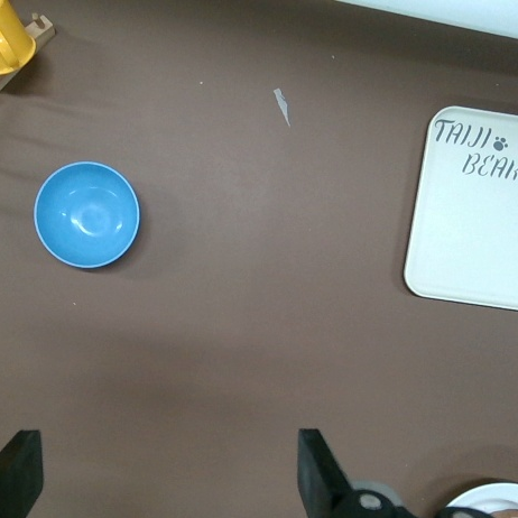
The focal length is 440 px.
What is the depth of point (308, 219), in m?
0.605
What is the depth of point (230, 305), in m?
0.612
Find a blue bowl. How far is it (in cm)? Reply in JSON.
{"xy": [86, 212], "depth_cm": 58.9}
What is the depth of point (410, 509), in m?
0.630
